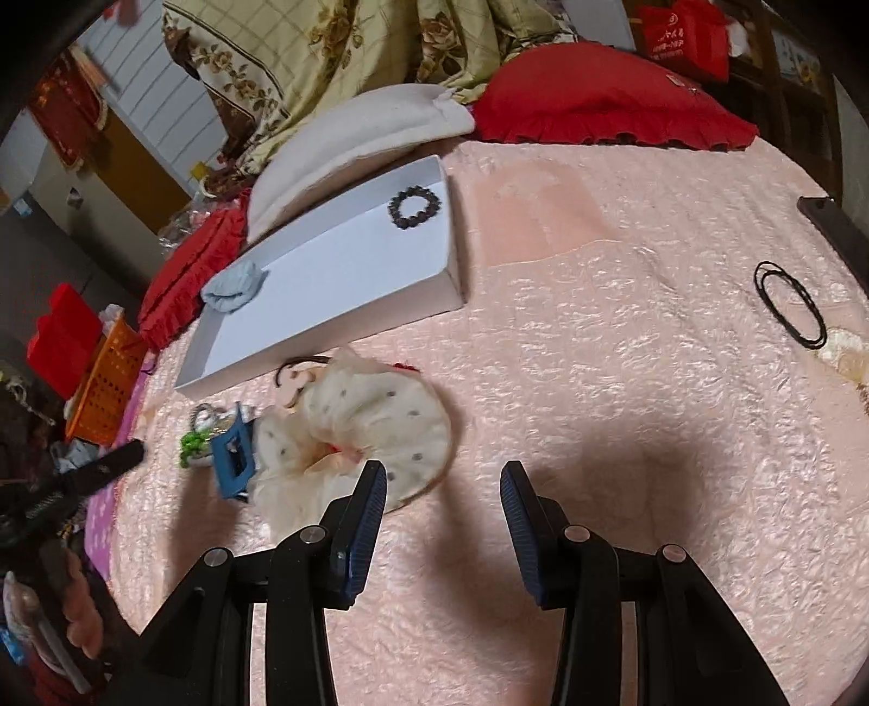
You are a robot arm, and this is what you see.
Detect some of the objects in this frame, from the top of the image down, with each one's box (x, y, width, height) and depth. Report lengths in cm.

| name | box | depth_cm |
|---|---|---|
| white pillow | [248, 84, 227, 160] | 33.7 |
| white shallow box | [175, 156, 288, 244] | 29.8 |
| black beaded bracelet | [388, 185, 52, 45] | 28.6 |
| red pillow | [138, 190, 112, 160] | 40.9 |
| light blue scrunchie | [201, 261, 64, 52] | 34.5 |

